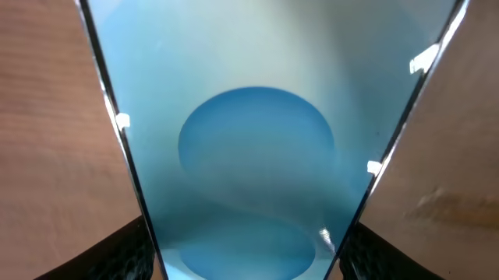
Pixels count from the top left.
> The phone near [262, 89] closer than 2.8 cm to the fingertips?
Nope
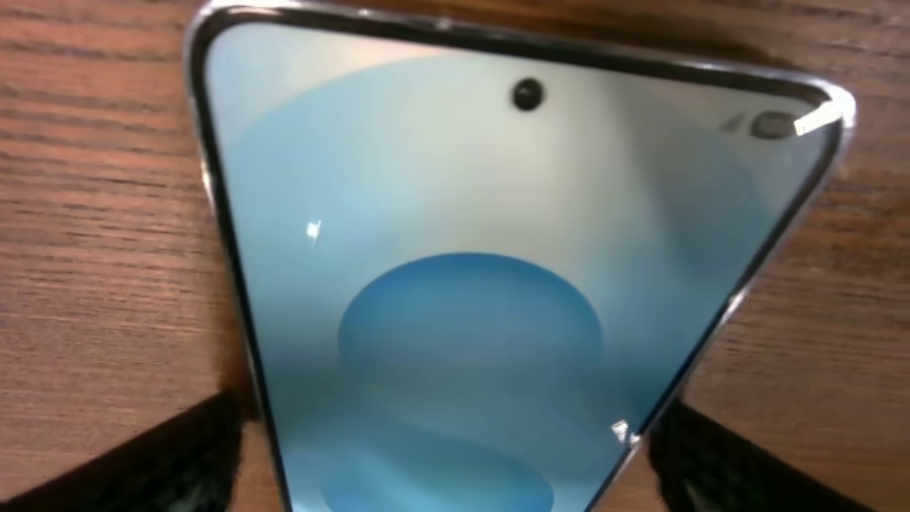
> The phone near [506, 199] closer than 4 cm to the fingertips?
Nope
